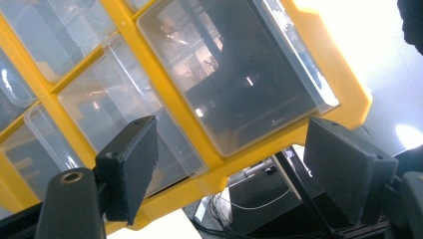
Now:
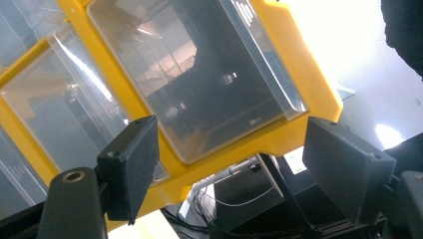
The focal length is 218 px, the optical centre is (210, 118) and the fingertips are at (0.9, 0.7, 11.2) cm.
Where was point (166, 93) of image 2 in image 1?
[195, 93]
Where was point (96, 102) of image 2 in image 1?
[143, 102]
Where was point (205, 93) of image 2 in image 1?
[232, 92]
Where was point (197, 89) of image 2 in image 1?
[223, 89]
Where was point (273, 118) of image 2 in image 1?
[306, 112]
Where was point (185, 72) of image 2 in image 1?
[210, 75]
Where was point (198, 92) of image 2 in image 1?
[224, 92]
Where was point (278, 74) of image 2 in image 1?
[312, 72]
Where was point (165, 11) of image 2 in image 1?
[191, 22]
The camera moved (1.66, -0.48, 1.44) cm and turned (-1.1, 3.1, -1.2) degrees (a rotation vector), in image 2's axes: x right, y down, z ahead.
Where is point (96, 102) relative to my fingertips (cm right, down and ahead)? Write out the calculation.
Match in image 1: (143, 102)
Lens distortion: small
With the camera's turn undone = (143, 102) rotated by (1.1, -3.1, 1.2) degrees = (130, 96)
Parallax in x = 130 - 96 = 34 px
Pixels from centre = 130 - 210 = -80 px
Depth = (focal length × move right - pixels from centre × move ahead) / parallax = (218 × 1.66 - (-80) × 1.44) / 34 = (361.88 - (-115.2)) / 34 = 477.08 / 34 = 14.0 cm
Right of the camera = (x - centre x) × depth / focal length = (96 - 210) × 14.0 / 218 = -7.3 cm
Down from the camera = (y - centre y) × depth / focal length = (102 - 118) × 14.0 / 218 = -1.0 cm
From the fingertips = (right, down, depth) - fingertips = (-7.3, -1.0, 14.0) - (0.9, 0.7, 11.2) = (-8.2, -1.7, 2.8) cm
Would the fingertips close on that exact spot? no
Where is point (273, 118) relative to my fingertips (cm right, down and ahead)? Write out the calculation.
Match in image 1: (306, 112)
Lens distortion: small
With the camera's turn undone = (306, 112) rotated by (1.1, -3.1, 1.2) degrees = (292, 110)
Parallax in x = 292 - 273 = 19 px
Pixels from centre = 292 - 210 = 82 px
Depth = (focal length × move right - pixels from centre × move ahead) / parallax = (218 × 1.66 - 82 × 1.44) / 19 = (361.88 - 118.08) / 19 = 243.8 / 19 = 12.8 cm
Right of the camera = (x - centre x) × depth / focal length = (273 - 210) × 12.8 / 218 = 3.7 cm
Down from the camera = (y - centre y) × depth / focal length = (118 - 118) × 12.8 / 218 = 0.0 cm
From the fingertips = (right, down, depth) - fingertips = (3.7, 0.0, 12.8) - (0.9, 0.7, 11.2) = (2.8, -0.7, 1.6) cm
Would the fingertips close on that exact spot? no
